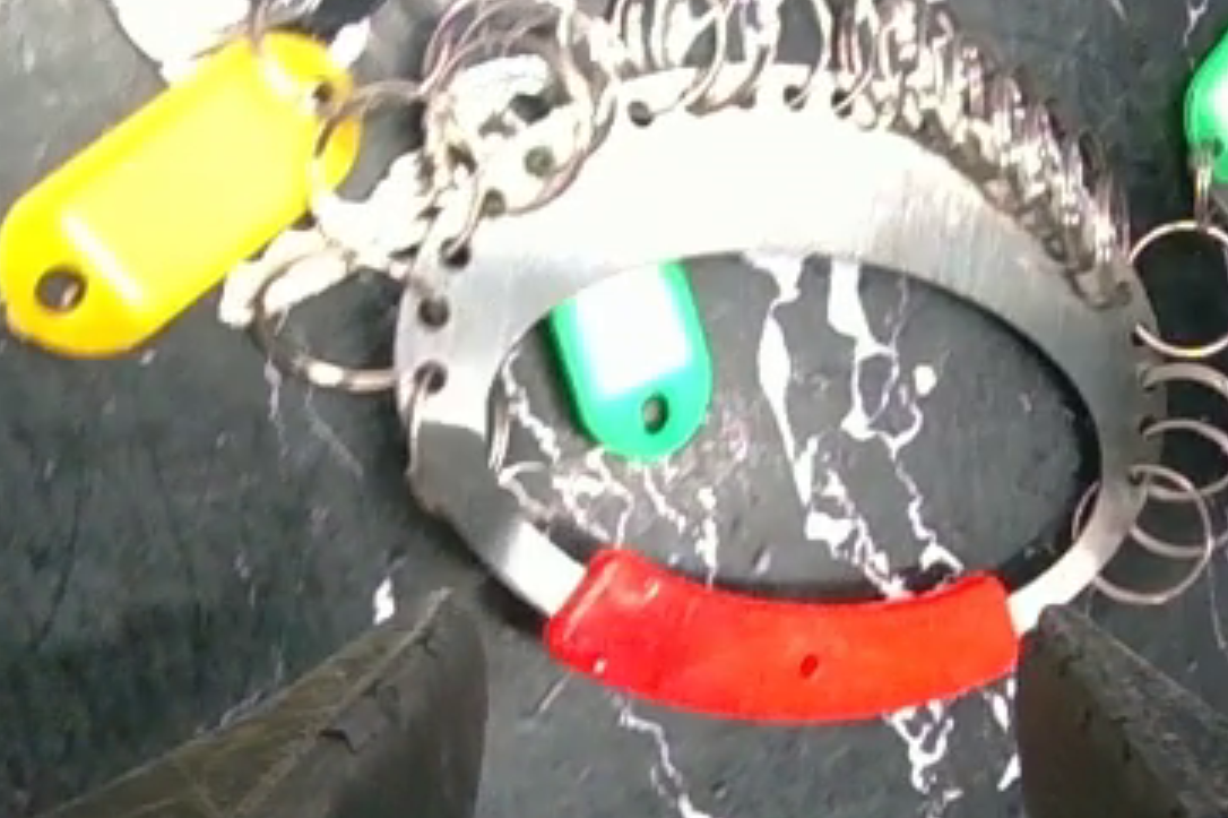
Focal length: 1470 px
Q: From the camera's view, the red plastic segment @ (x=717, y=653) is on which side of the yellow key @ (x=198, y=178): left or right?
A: right
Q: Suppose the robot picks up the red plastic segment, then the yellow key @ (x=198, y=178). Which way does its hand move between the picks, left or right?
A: left
